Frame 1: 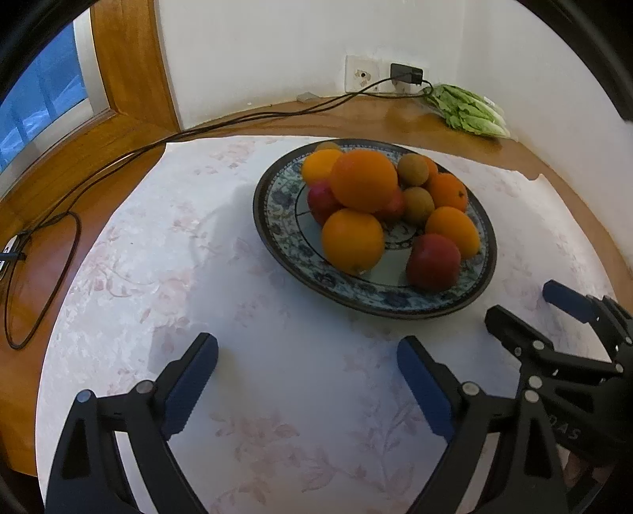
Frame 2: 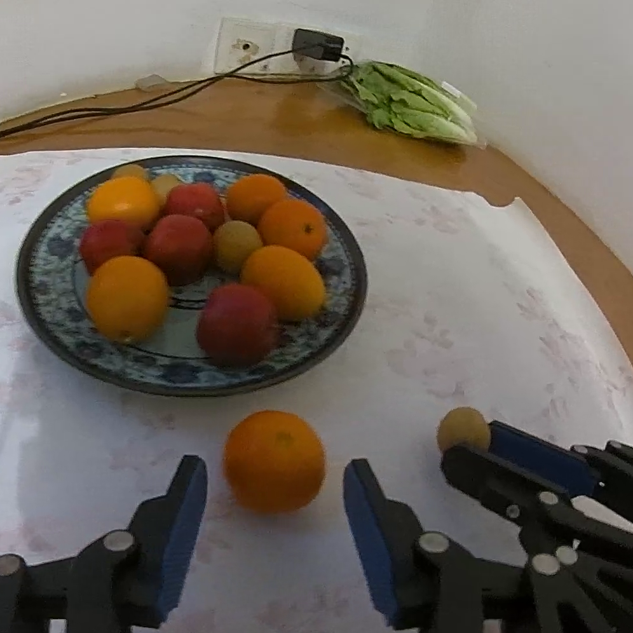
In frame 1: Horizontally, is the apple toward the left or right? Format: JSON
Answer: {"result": "right"}
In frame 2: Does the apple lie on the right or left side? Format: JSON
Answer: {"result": "left"}
